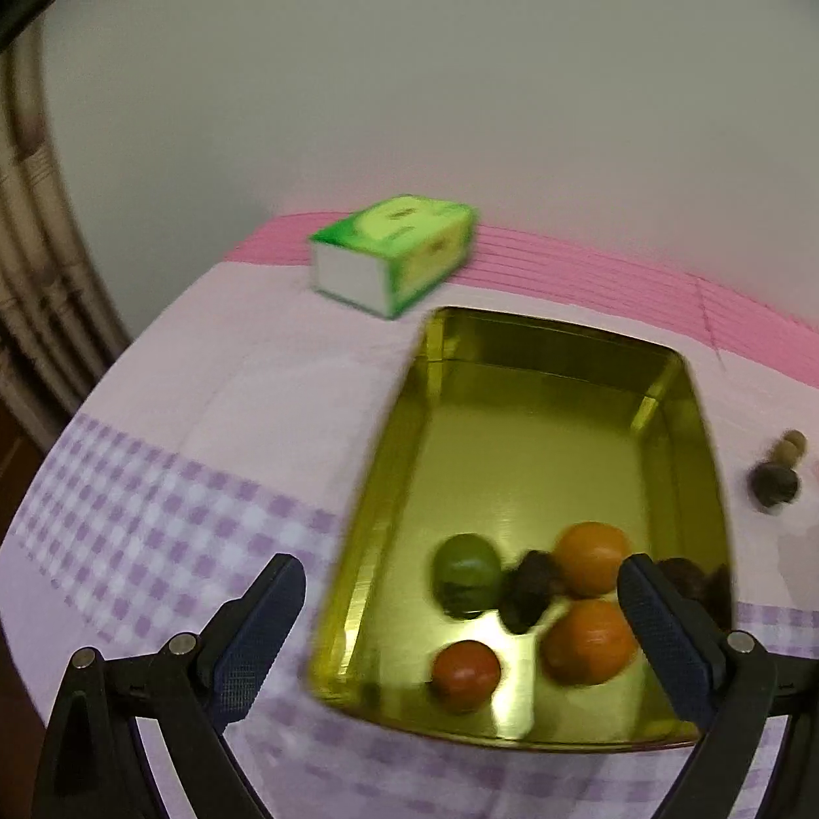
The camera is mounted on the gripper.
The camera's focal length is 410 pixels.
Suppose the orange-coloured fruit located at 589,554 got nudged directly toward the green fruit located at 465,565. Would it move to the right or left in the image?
Left.
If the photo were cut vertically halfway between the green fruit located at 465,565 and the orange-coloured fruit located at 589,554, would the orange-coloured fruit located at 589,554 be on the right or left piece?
Right.
